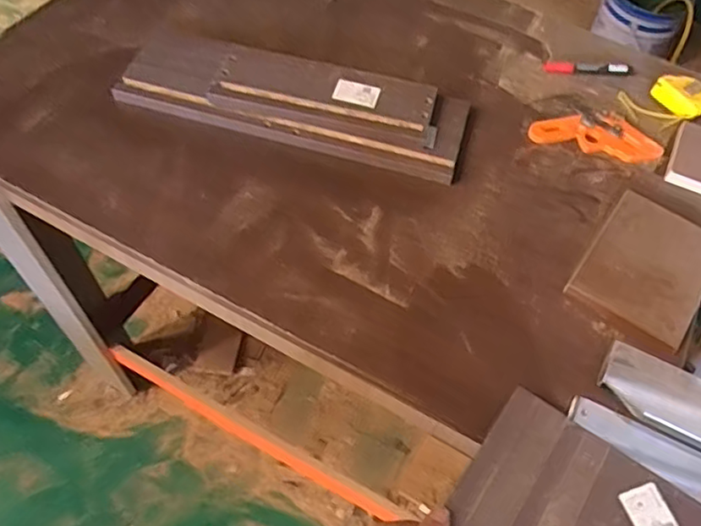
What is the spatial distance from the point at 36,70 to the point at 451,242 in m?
0.658

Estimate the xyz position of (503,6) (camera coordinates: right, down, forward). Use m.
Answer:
(0.264, -0.442, 1.044)

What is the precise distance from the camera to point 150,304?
1594mm

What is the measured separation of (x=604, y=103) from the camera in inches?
35.92

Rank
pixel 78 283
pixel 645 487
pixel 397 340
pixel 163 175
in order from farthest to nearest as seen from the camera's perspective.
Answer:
pixel 78 283
pixel 163 175
pixel 397 340
pixel 645 487

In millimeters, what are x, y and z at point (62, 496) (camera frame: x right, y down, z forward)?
(-640, 523, 1422)

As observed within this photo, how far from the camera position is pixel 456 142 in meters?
0.849

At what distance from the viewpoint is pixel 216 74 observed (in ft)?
2.869

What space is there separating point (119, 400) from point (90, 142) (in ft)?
2.757

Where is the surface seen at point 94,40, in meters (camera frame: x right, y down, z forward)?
(-0.401, -0.350, 0.997)

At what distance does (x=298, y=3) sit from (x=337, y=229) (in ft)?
1.488

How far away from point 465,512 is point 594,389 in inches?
8.51

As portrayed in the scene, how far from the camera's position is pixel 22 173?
30.06 inches

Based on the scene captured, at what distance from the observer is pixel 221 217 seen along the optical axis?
0.770m

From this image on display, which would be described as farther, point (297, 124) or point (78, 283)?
point (78, 283)

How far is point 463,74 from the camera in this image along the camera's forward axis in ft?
3.095

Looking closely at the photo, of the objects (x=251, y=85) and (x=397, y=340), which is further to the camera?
(x=251, y=85)

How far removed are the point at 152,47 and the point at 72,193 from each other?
0.945 ft

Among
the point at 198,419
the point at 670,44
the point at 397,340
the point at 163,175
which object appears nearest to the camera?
the point at 397,340

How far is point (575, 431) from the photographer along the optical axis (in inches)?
23.72

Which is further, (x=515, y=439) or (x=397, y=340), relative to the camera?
(x=397, y=340)

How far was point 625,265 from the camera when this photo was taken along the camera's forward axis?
732mm

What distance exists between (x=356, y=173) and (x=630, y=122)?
42.8 centimetres
